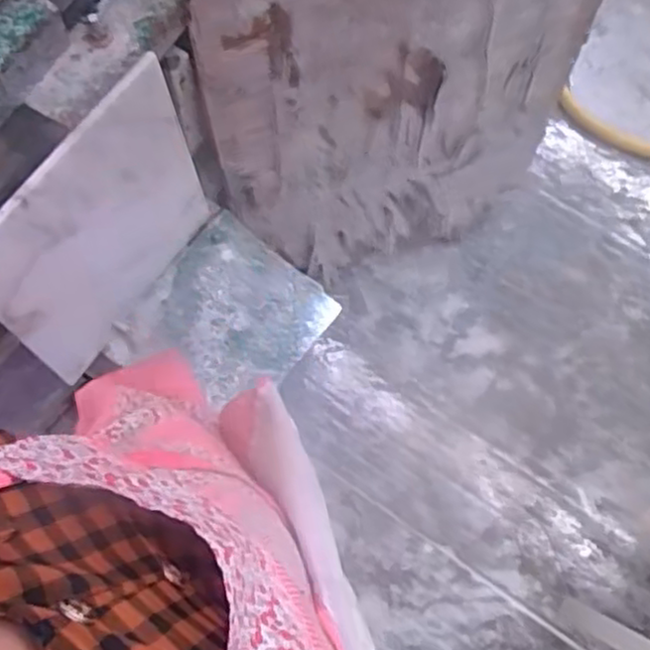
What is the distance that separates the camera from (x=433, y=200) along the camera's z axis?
4.268 feet

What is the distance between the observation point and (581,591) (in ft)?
4.099

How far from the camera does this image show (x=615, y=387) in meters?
1.404

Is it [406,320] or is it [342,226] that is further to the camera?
[406,320]

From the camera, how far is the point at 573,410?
1370 millimetres

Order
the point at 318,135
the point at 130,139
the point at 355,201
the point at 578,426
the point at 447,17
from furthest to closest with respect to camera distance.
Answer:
the point at 578,426, the point at 355,201, the point at 318,135, the point at 447,17, the point at 130,139

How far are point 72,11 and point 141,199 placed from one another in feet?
0.730

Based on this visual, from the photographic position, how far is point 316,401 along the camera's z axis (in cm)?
140.2

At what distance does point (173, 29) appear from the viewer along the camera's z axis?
30.73 inches

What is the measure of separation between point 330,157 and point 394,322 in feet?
1.425

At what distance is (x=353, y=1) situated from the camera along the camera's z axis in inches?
32.92

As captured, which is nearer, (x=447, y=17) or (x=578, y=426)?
(x=447, y=17)

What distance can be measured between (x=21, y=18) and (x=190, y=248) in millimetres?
397

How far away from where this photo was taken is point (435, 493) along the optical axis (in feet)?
4.294

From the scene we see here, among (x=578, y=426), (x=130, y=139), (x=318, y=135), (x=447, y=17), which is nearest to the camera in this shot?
(x=130, y=139)

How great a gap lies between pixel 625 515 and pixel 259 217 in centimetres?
79.3

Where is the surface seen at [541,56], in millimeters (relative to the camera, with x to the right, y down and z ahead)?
(305, -380, 1026)

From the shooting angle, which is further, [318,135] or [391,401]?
[391,401]

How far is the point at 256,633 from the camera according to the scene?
0.287m

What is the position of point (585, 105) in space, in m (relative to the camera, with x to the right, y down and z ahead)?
(0.564, -0.475, 1.575)

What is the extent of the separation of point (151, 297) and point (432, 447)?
0.631 m

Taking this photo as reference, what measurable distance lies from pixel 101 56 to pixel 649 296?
1155 millimetres

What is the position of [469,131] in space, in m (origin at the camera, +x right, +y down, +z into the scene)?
(0.229, -0.307, 1.149)
